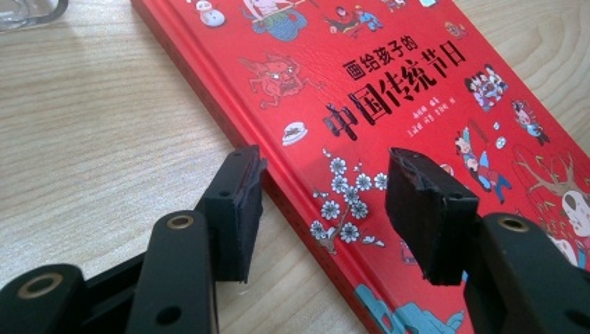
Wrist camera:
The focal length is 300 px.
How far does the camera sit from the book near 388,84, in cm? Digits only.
13.6

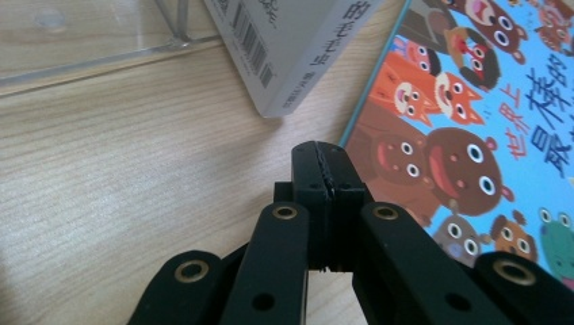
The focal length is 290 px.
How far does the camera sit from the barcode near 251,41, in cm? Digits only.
10.8

